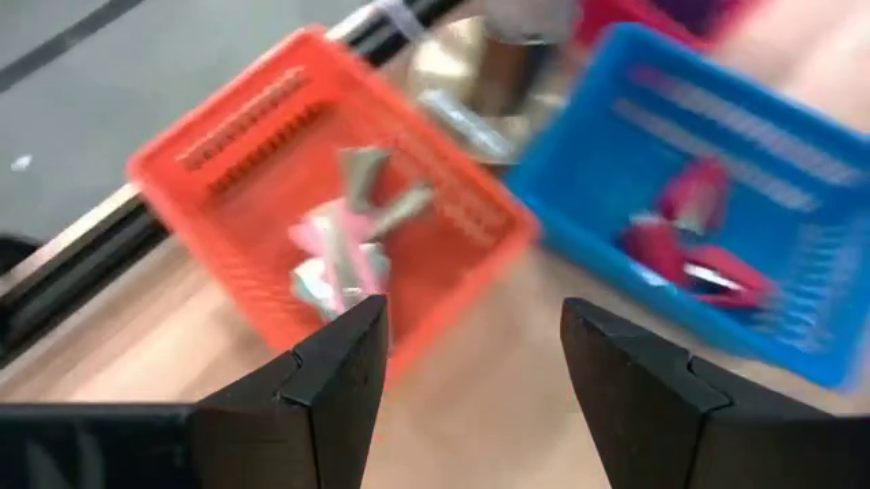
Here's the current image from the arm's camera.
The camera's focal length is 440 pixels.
Would the blue basket at (662, 110) appear on the right or left if this photo were shown unmirrored? -> right
With the camera held level facing north, which way from centre lies the blue basket at (662, 110), east or west? -> east
